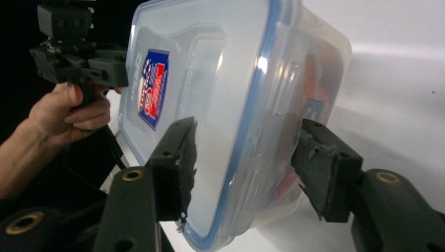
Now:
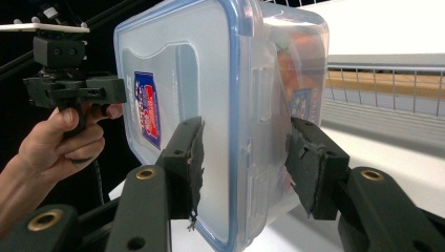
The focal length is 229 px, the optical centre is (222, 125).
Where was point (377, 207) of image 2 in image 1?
on the gripper
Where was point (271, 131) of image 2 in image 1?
moved
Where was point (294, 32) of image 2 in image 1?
moved
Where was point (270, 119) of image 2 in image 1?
moved
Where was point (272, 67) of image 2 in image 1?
moved
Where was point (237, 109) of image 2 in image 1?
moved
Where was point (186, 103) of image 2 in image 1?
moved
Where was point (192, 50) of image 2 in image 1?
moved
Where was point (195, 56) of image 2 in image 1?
moved
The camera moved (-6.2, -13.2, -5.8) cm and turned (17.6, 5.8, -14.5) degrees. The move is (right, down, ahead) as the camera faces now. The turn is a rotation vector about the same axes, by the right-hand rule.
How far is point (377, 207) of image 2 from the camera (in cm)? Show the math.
In image 1: it moves with the camera, so can't triangulate
Depth by eye ~ 5.6 cm
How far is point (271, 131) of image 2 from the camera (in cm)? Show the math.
In image 1: it moved, so can't triangulate
Depth by eye ~ 9.1 cm
